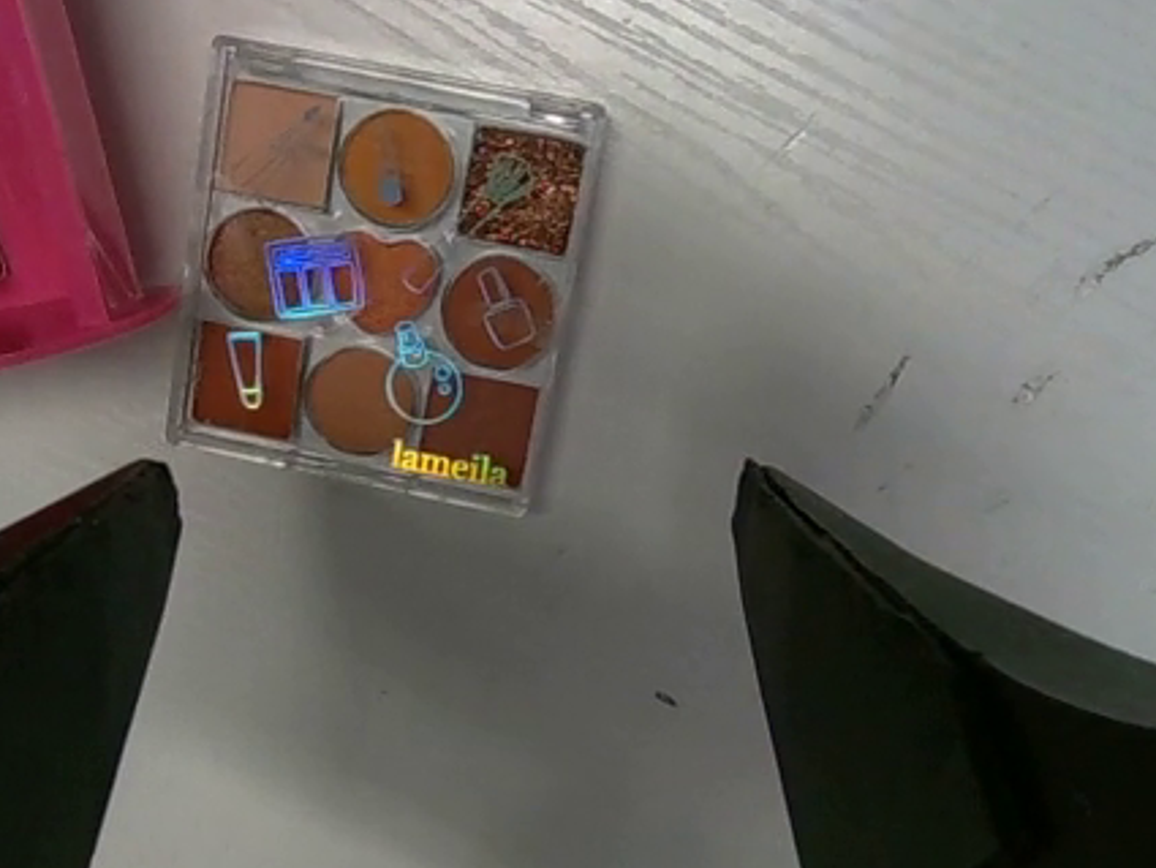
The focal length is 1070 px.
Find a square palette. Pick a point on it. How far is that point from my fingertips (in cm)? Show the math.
Where the fingertips would meet: at (453, 488), depth ≈ 14.9 cm
Square palette: at (393, 229), depth ≈ 18.3 cm
Forward = object depth - fingertip depth = 18.3 - 14.9 = 3.4 cm
Right of the fingertips ≈ -1.2 cm
Down from the fingertips ≈ -4.1 cm
Straight-line distance = √(forward² + right² + down²) = √(3.4² + (-1.2)² + (-4.1)²) = 5.5 cm
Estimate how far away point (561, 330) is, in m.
0.184
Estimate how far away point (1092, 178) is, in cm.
17.1
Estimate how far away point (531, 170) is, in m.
0.178
